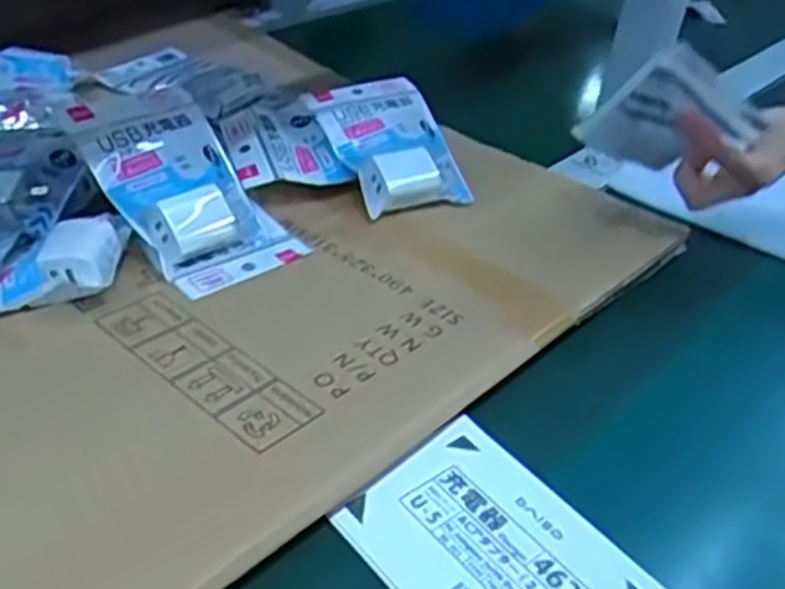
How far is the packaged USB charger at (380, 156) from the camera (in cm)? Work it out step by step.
Edge pixels: (300, 97), (473, 201)
Physical size ≈ 15.9 cm
Size in the image = sqrt((473 - 300)^2 + (201 - 97)^2) = 202 px
Focal length ≈ 840 px
Depth = focal length * physical size / size in the image = 840 * 15.9 / 202 = 66.1 cm
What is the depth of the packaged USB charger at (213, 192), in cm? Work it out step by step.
Edge pixels: (106, 98), (250, 279)
Physical size ≈ 15.6 cm
Size in the image = sqrt((250 - 106)^2 + (279 - 98)^2) = 231 px
Depth = focal length * physical size / size in the image = 840 * 15.6 / 231 = 56.7 cm
